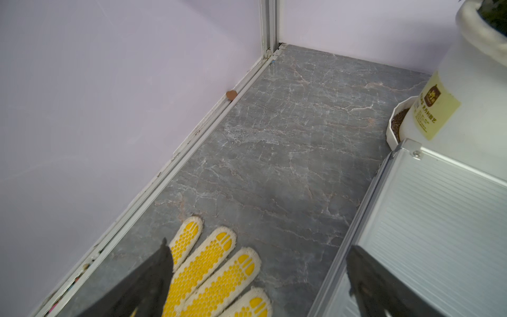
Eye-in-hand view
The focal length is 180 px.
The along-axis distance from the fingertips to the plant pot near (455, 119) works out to 0.106 m.
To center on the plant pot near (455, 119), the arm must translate right.
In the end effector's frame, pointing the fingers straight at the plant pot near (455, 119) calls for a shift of 0.194 m to the right and 0.040 m up.
